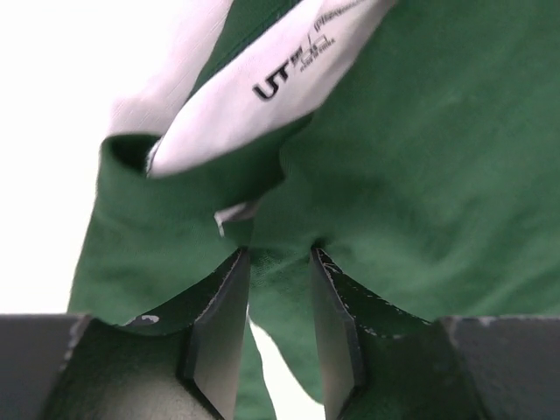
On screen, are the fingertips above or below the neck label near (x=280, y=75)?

below

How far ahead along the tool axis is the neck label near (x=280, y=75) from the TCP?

27 mm

